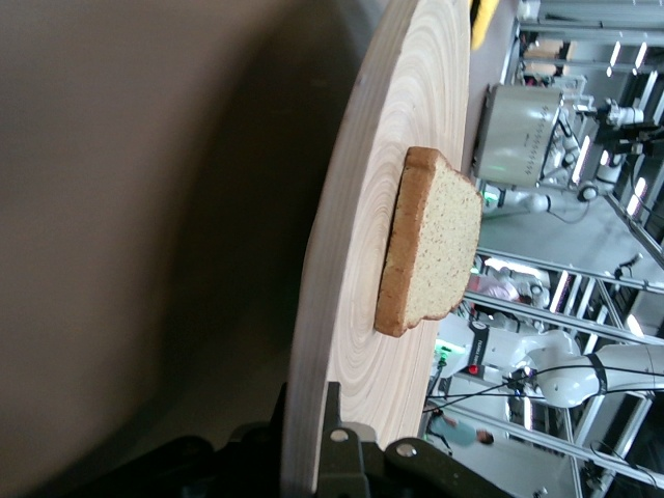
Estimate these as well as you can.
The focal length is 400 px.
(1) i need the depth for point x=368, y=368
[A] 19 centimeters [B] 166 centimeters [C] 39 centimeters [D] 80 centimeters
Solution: A
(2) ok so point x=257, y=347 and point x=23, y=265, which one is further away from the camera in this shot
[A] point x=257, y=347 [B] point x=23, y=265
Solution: A
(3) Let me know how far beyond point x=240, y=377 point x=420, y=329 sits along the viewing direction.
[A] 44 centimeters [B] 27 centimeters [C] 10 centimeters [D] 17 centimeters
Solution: C
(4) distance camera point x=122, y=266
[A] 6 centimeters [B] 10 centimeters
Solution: B
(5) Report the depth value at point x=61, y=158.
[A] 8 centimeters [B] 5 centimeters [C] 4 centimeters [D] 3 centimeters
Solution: A
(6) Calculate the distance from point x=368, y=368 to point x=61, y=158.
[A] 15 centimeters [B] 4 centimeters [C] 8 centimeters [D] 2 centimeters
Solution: A
